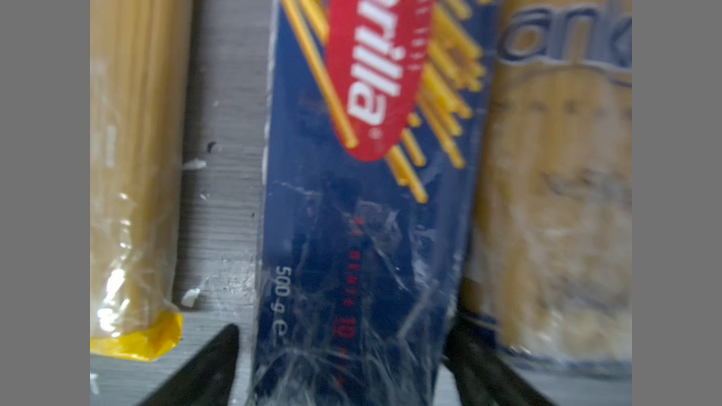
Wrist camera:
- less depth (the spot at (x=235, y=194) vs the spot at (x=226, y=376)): the spot at (x=226, y=376)
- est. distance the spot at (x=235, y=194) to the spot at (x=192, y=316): 2.5 in
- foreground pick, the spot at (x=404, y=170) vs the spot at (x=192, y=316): the spot at (x=404, y=170)
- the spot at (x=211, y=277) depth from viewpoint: 4.2 in
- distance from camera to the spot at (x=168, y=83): 3.2 in
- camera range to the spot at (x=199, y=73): 3.9 in
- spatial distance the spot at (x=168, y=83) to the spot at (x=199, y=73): 0.8 in
